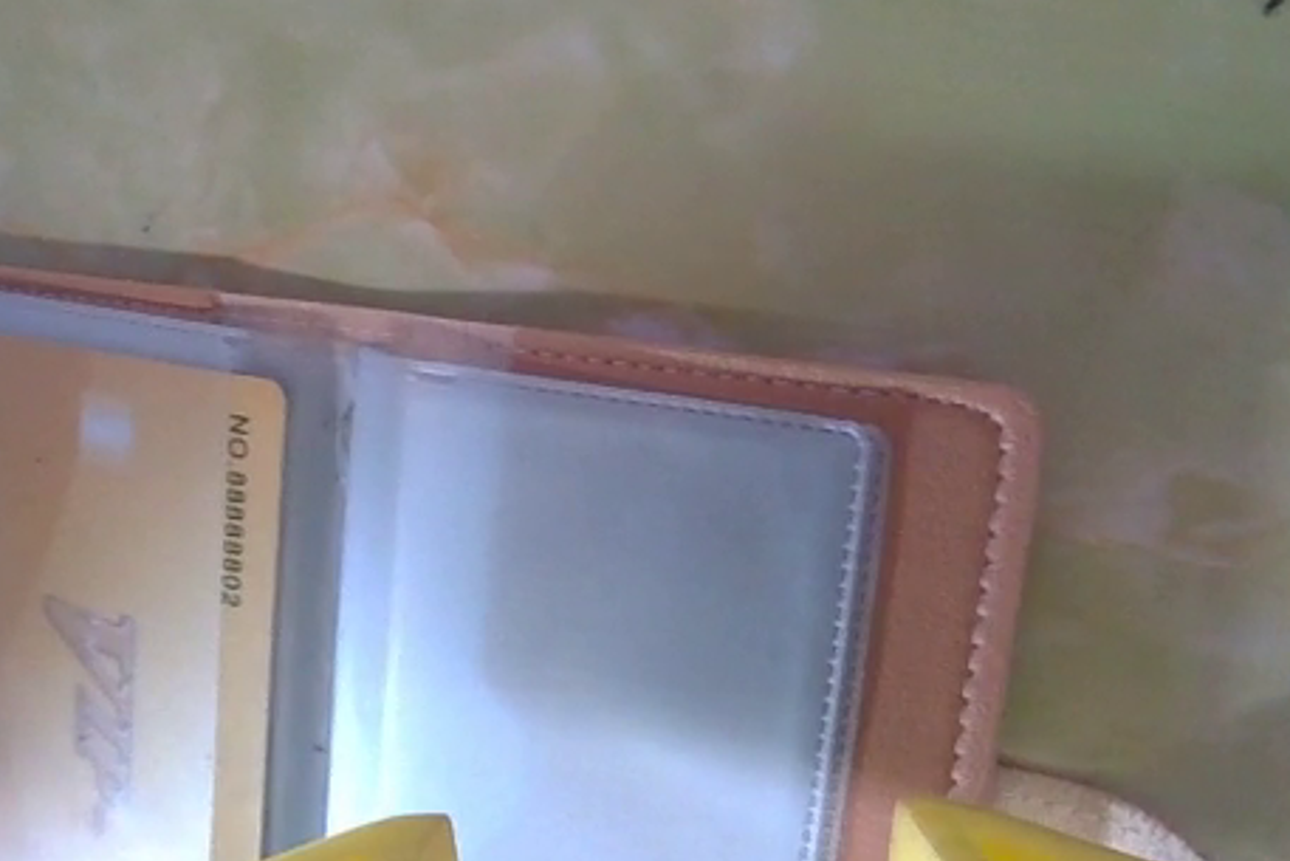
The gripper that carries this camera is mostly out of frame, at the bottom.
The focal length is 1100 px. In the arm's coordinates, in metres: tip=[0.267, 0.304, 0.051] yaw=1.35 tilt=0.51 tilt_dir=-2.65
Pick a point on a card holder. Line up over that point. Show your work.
Card holder: pixel (263, 574)
Spot straight below the gripper: (779, 725)
Error right in the image ≈ -0.071 m
Error up in the image ≈ 0.015 m
Image right, in the arm's axes = (cos(yaw), sin(yaw)) = (cos(1.35), sin(1.35)) = (0.219, 0.976)
Image up, in the arm's axes = (-sin(yaw), cos(yaw)) = (-0.976, 0.219)
Move = error right · image right + error up · image up = -0.071 · (0.219, 0.976) + 0.015 · (-0.976, 0.219) = (-0.030, -0.066) m
New position = tip + move = (0.267, 0.304) + (-0.030, -0.066) = (0.237, 0.238) m
Distance to move = √((-0.030)² + (-0.066)²) = 0.072 m
Lined up to begin with (within 0.02 m)? 0.072 ≥ 0.02, so no
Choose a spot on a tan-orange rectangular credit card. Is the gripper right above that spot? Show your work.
Tan-orange rectangular credit card: pixel (114, 566)
Spot straight below the gripper: (779, 725)
Error right in the image ≈ -0.097 m
Error up in the image ≈ 0.015 m
Image right, in the arm's axes = (cos(yaw), sin(yaw)) = (cos(1.35), sin(1.35)) = (0.219, 0.976)
Image up, in the arm's axes = (-sin(yaw), cos(yaw)) = (-0.976, 0.219)
Move = error right · image right + error up · image up = -0.097 · (0.219, 0.976) + 0.015 · (-0.976, 0.219) = (-0.036, -0.091) m
New position = tip + move = (0.267, 0.304) + (-0.036, -0.091) = (0.231, 0.213) m
Distance to move = √((-0.036)² + (-0.091)²) = 0.098 m
Lined up (within 0.02 m)? 0.098 ≥ 0.02, so no
